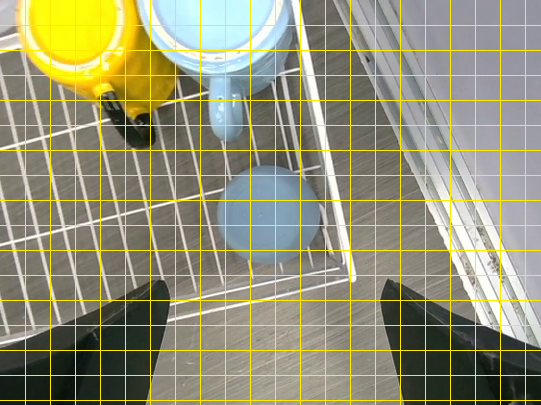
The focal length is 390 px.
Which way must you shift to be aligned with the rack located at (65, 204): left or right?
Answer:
For alignment with the rack located at (65, 204), the direction of travel is left.
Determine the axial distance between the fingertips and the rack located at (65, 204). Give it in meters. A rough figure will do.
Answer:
Along where the gripper points, the separation between its tips and the rack located at (65, 204) is 0.20 m.
